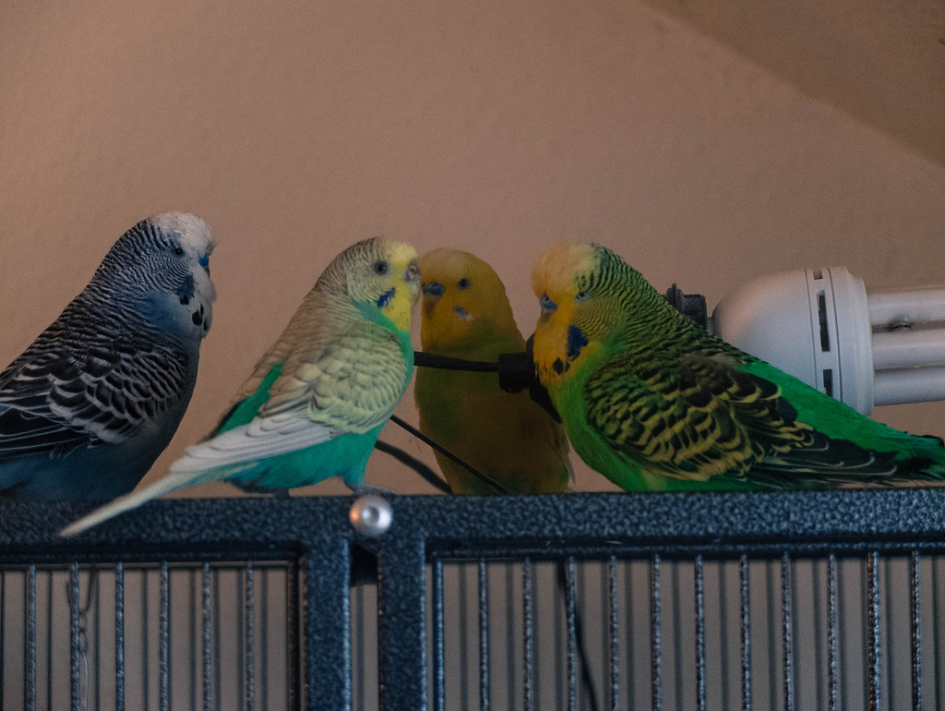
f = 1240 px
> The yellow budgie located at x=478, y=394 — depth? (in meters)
0.535 meters
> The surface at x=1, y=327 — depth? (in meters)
0.707 meters
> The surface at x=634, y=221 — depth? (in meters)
0.694 meters
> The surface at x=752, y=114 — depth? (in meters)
0.703 meters
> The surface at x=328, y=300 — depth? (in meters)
0.464 meters
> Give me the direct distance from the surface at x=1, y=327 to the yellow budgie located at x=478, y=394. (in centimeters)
32.3 centimeters
